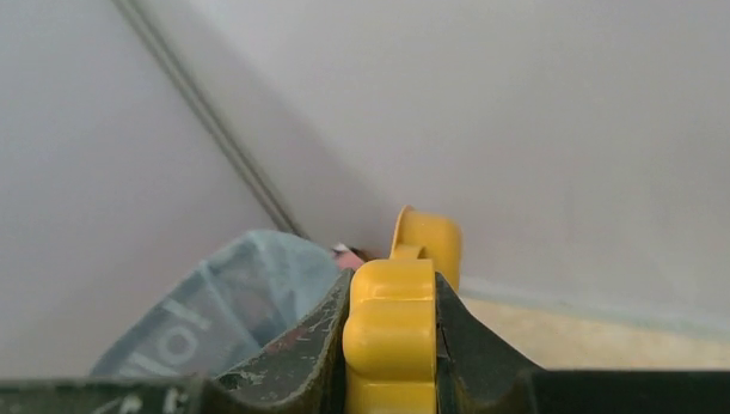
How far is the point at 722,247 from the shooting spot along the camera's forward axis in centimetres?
50.2

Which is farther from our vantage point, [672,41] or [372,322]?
[672,41]

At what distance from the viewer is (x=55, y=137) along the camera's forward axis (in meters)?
0.794

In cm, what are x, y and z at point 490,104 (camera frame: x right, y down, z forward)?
(14.2, -11.5, 57.3)

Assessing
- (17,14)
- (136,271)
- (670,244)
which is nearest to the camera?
(670,244)

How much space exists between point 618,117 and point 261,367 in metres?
0.493

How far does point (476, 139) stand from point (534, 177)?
8.4 centimetres

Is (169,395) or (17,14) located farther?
(17,14)

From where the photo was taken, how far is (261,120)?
88.8cm

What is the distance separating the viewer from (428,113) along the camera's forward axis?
64.2 cm

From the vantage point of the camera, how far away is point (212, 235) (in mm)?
961

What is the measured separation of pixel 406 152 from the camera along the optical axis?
0.717 m

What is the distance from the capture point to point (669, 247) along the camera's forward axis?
544 millimetres

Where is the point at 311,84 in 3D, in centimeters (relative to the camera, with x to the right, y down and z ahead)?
(-7.4, -17.3, 74.3)

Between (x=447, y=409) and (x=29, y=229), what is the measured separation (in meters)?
0.847

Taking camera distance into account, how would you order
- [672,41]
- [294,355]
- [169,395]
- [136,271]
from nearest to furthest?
[169,395] → [294,355] → [672,41] → [136,271]

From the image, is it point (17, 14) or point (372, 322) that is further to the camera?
point (17, 14)

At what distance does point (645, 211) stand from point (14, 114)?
2.731 feet

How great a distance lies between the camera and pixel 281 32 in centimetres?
70.8

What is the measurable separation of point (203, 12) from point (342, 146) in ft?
0.917

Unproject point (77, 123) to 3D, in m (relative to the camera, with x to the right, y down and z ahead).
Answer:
(-0.430, -0.125, 0.812)

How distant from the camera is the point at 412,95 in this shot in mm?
638

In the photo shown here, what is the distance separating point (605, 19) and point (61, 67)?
0.747 m
